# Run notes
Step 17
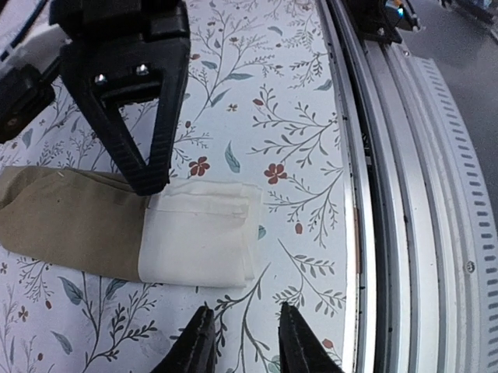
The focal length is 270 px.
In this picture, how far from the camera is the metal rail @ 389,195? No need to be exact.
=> Estimated at 20 cm.
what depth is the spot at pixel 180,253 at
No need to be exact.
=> Looks like 18 cm.
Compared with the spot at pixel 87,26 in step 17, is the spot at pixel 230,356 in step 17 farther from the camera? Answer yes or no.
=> Yes
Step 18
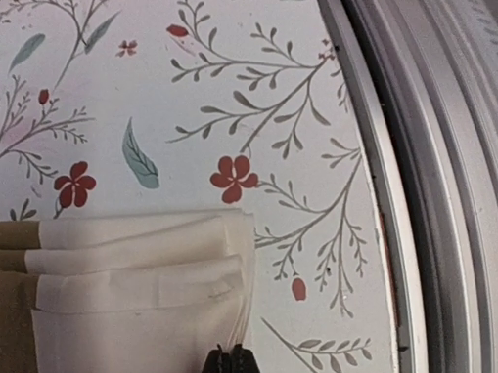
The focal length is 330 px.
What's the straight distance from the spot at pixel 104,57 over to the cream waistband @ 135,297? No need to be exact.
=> It comes to 11 cm.
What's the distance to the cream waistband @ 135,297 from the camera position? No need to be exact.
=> I'd say 10 cm.
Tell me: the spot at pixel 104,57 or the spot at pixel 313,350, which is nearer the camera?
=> It looks like the spot at pixel 313,350 is nearer.
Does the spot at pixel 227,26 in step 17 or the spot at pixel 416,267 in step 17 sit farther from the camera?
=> That would be the spot at pixel 227,26 in step 17.
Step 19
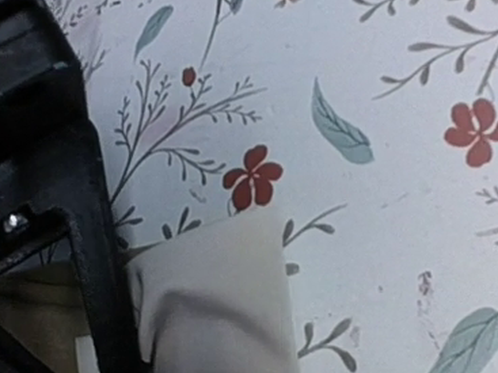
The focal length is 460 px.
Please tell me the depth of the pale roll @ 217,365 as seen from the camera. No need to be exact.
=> The camera is 10 cm from the pale roll @ 217,365.
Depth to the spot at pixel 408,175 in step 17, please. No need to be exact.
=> Somewhere near 21 cm.
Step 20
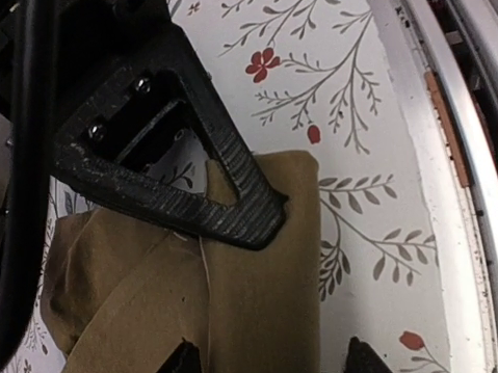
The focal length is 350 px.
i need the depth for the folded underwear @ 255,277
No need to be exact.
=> Roughly 10 cm from the viewpoint.
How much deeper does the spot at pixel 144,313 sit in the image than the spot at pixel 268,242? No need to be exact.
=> About 4 cm further away.
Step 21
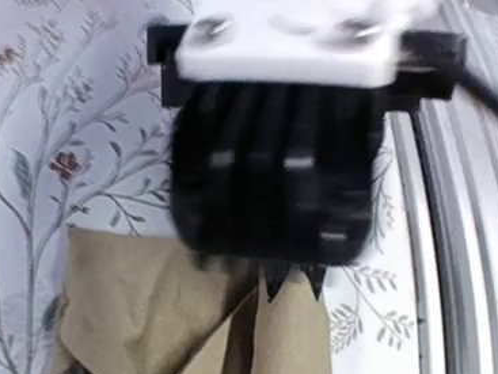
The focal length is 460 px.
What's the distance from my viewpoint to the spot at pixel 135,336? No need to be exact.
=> About 16 cm.
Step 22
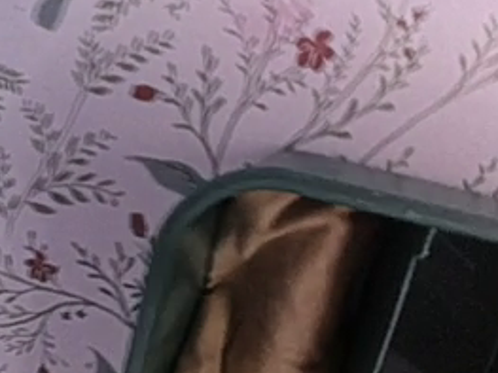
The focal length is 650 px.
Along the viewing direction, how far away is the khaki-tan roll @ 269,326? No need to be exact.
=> Around 20 cm.
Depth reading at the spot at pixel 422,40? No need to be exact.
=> 22 cm or so.
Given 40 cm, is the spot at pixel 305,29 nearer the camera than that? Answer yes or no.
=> Yes
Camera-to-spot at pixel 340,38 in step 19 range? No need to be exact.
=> 14 cm or so.
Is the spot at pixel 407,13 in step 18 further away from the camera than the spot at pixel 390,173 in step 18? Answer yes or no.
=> Yes
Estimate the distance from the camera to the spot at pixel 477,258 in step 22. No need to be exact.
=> Roughly 22 cm.
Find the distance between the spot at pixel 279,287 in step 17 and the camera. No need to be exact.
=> Estimated at 17 cm.
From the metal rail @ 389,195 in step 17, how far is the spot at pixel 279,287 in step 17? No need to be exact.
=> Looks like 12 cm.
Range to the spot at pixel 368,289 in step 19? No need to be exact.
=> Around 11 cm.
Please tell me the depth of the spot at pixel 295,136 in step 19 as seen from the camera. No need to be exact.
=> Depth: 13 cm.
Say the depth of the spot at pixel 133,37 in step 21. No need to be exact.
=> Around 27 cm.
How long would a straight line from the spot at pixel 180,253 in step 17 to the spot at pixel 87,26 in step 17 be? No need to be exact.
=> It's about 15 cm.
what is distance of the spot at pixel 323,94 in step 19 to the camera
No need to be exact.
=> Its depth is about 13 cm.
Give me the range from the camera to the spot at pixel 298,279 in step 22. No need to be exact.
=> It's about 19 cm away.
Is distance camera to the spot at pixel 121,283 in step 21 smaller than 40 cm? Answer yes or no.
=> Yes
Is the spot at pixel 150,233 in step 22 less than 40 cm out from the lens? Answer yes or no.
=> Yes
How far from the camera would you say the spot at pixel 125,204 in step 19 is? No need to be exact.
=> The camera is 14 cm from the spot at pixel 125,204 in step 19.
